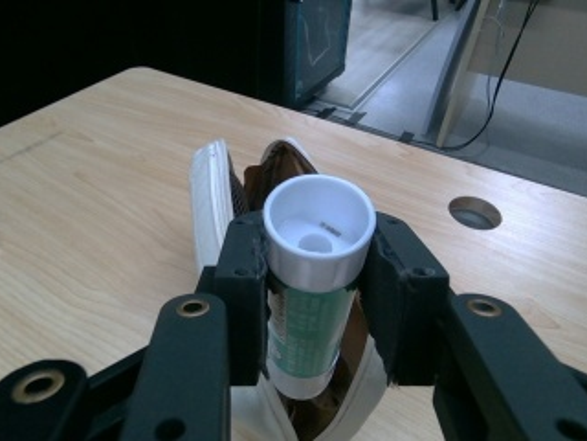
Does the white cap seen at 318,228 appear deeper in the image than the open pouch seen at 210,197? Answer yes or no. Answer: No
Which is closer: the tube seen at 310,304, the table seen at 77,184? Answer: The tube
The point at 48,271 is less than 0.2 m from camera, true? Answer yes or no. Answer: No
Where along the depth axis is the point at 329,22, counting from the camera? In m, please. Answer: About 1.767 m
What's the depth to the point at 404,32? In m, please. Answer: About 2.672 m
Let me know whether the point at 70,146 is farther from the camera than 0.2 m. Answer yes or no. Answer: Yes
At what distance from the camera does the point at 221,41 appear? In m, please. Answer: About 1.430 m
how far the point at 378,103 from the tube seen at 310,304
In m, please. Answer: About 1.961 m
